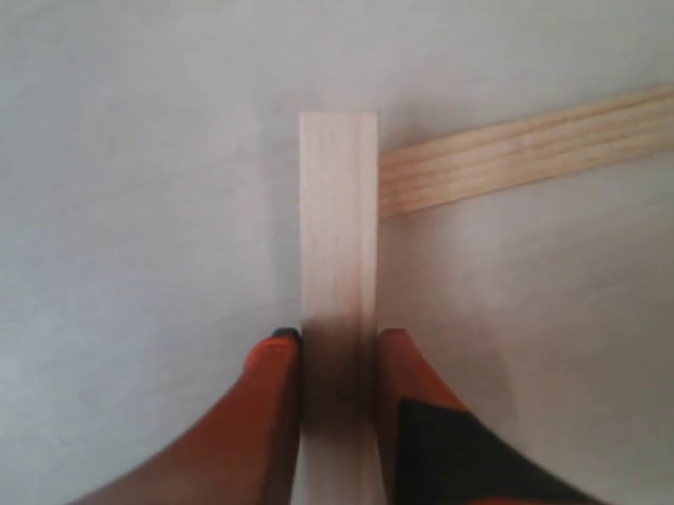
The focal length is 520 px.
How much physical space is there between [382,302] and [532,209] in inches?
1.91

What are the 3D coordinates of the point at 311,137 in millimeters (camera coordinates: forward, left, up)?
(106, 5, 19)

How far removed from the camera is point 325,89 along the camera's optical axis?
0.143m

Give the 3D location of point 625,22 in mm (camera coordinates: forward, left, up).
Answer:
(149, -82, 59)

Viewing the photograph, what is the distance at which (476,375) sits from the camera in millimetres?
140

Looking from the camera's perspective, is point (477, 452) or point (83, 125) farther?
point (83, 125)

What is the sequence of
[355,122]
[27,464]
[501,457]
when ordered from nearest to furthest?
[501,457], [355,122], [27,464]

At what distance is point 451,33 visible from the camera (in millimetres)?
146

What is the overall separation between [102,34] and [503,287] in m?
0.128

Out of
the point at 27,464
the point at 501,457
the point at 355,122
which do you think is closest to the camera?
the point at 501,457

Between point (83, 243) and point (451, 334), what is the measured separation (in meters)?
0.100

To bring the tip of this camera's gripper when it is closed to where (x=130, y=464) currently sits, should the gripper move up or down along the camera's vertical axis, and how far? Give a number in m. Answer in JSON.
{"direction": "down", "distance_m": 0.028}

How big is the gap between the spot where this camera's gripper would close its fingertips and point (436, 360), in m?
0.032

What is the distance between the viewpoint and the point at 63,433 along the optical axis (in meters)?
0.134

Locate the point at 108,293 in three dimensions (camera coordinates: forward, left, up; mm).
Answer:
(136, 59, -17)

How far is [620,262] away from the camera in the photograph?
5.65 inches

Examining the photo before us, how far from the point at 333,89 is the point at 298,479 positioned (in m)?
0.105

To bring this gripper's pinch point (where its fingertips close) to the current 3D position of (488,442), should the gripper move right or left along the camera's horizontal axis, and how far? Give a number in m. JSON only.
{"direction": "right", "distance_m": 0.019}

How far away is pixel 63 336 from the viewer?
5.32 inches

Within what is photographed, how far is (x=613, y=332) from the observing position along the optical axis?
0.142 meters

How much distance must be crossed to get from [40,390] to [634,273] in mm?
160

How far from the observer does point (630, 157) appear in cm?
14.1

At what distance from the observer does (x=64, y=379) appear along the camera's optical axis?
0.135 metres

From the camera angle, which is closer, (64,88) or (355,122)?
(355,122)

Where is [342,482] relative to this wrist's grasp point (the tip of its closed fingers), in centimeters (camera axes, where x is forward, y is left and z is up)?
(-1.9, 0.0, -1.7)

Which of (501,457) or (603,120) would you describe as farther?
(603,120)

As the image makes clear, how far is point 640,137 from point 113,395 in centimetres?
15.6
